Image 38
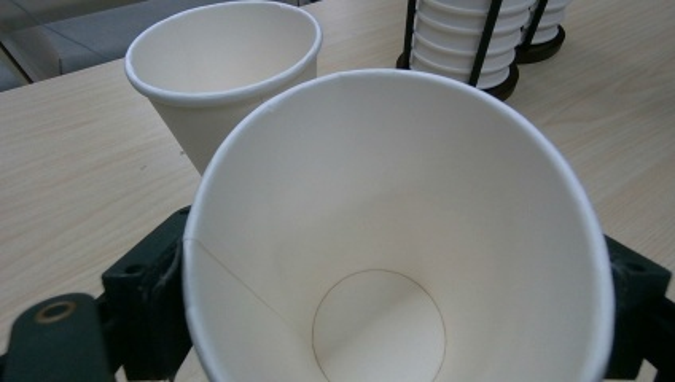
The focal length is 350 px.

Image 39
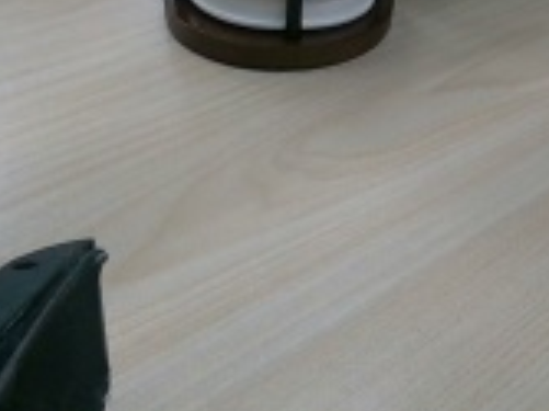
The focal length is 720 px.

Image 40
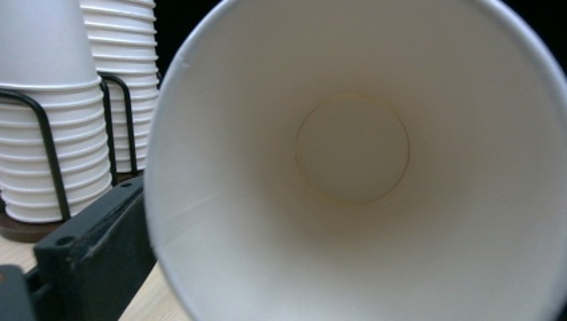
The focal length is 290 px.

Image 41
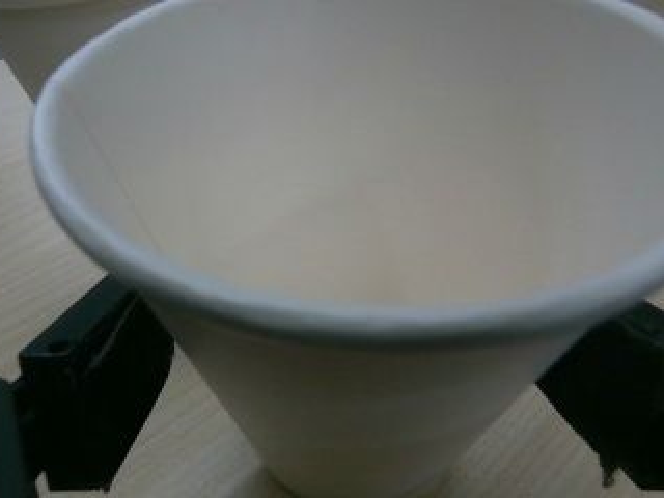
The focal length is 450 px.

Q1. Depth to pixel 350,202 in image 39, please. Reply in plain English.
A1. I'd say 241mm.

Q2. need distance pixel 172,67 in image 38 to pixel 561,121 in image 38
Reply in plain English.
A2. That's roughly 278mm.

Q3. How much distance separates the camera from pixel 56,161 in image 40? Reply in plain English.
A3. I'd say 232mm.

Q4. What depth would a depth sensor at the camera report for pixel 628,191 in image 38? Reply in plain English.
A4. 222mm.

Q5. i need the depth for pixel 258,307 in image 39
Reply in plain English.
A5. Maybe 206mm.

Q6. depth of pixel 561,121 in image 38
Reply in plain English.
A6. It's roughly 272mm from the lens.

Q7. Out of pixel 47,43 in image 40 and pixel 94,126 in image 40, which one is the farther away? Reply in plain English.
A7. The farther one is pixel 94,126 in image 40.

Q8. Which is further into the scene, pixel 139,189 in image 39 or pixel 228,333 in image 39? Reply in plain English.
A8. Pixel 139,189 in image 39 sits farther back.

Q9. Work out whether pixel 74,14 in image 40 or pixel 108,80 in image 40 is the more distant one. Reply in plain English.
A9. Pixel 108,80 in image 40 is the more distant one.

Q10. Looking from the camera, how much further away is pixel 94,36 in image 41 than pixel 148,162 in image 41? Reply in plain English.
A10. About 30mm.

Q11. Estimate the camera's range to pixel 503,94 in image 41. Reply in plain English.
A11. Maybe 98mm.

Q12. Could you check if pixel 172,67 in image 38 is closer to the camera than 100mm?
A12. No

